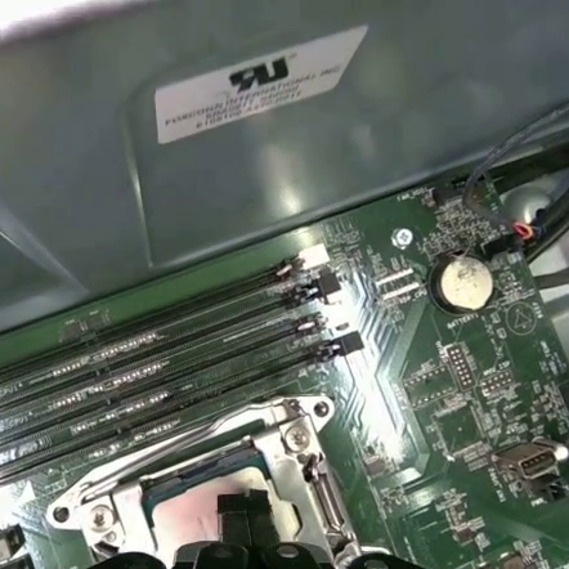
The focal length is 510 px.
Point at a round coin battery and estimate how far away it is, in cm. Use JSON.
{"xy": [461, 279], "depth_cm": 18.3}
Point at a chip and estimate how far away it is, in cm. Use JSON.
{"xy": [193, 515], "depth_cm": 16.5}
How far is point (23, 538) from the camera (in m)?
0.166
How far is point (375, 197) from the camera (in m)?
0.187
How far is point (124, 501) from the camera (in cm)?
16.5
